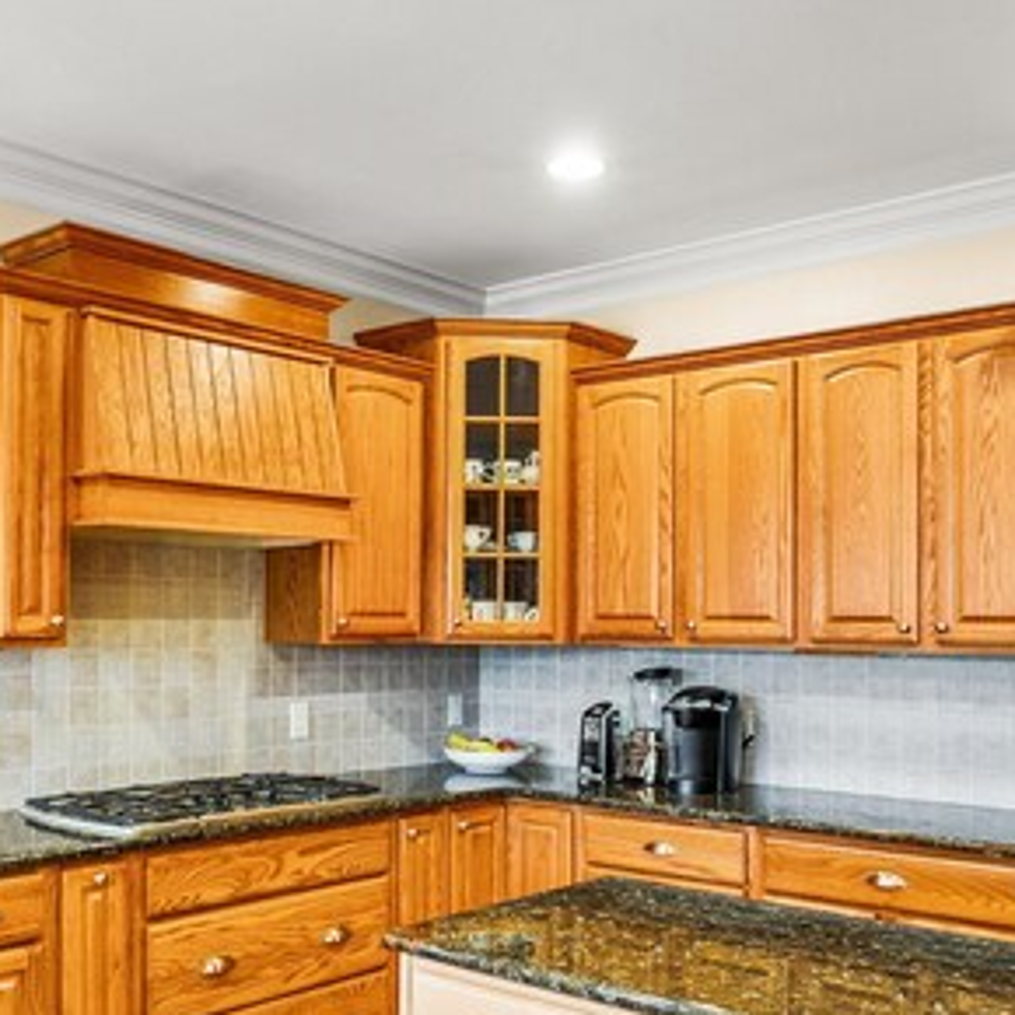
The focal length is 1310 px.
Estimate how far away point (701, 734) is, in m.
4.262
